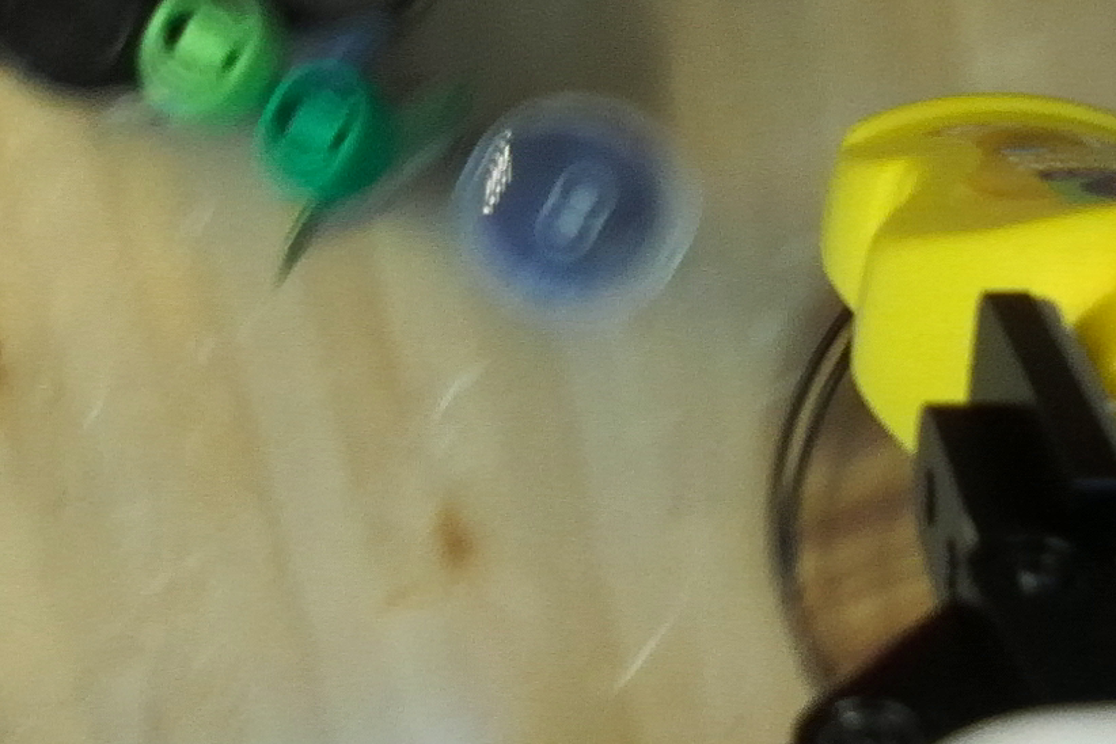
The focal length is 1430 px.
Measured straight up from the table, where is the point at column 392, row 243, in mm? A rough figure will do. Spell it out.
zero millimetres
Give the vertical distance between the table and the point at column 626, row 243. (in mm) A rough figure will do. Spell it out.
one hundred thirty-two millimetres
